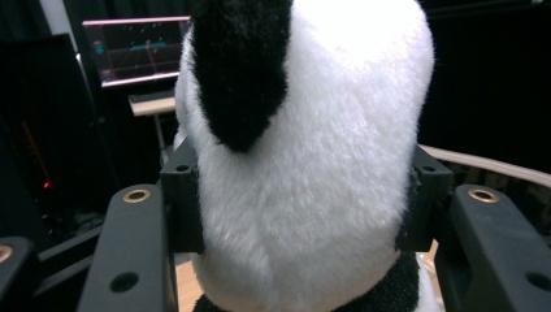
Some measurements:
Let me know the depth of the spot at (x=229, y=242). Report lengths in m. About 0.076 m from the camera.
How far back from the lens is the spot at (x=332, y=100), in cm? 6.8 cm or so.
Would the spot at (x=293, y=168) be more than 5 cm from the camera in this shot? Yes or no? Yes.
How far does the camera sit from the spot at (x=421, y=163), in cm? The spot at (x=421, y=163) sits about 8.2 cm away.
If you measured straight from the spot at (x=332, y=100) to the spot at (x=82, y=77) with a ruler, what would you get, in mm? 1724 mm
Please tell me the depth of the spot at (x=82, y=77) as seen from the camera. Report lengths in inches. Approximately 56.0 in.
